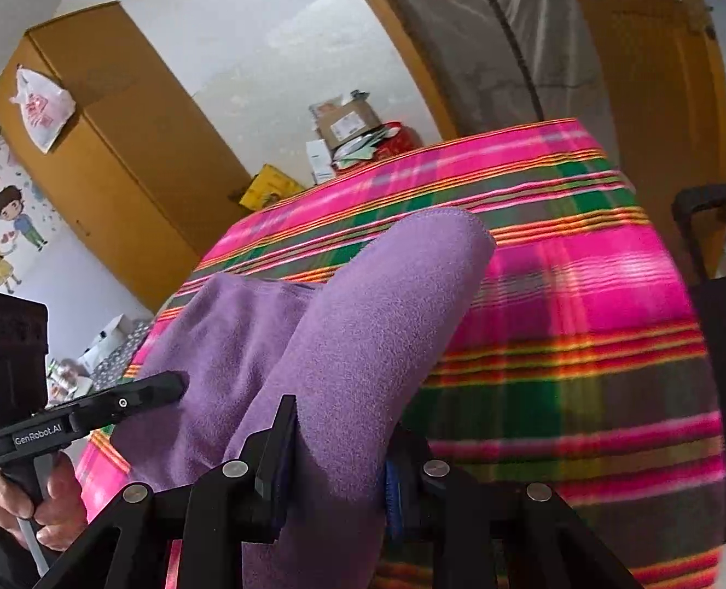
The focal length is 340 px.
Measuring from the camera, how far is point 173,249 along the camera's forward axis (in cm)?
126.1

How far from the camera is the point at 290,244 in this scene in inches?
19.56

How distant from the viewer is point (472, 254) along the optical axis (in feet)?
0.403

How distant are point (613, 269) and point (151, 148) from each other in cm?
151.0

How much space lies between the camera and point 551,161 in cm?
33.5

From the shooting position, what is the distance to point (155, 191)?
111.3 centimetres

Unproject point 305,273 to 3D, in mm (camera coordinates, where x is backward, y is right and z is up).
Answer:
(-406, -70, 26)

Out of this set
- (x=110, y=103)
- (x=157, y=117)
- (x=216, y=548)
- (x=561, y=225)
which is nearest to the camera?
(x=216, y=548)

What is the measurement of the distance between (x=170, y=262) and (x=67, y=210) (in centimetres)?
59.2

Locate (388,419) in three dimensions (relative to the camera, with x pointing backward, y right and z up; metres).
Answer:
(-0.090, 0.008, -0.035)

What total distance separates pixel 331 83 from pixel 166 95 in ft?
2.553

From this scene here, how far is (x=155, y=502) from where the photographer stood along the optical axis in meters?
0.058

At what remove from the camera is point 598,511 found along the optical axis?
10.8cm

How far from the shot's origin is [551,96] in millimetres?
1190

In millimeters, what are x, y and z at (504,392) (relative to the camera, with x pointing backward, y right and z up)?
(-186, 86, -58)

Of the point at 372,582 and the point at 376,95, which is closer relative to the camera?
the point at 372,582

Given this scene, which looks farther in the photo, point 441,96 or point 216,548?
point 441,96

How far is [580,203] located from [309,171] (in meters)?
1.429

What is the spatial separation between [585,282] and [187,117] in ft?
5.527

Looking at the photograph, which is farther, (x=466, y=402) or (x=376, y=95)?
(x=376, y=95)

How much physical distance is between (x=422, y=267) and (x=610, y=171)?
317mm

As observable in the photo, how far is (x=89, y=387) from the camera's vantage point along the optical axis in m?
1.002

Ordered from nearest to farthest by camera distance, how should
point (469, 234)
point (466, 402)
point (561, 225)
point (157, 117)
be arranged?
point (469, 234), point (466, 402), point (561, 225), point (157, 117)
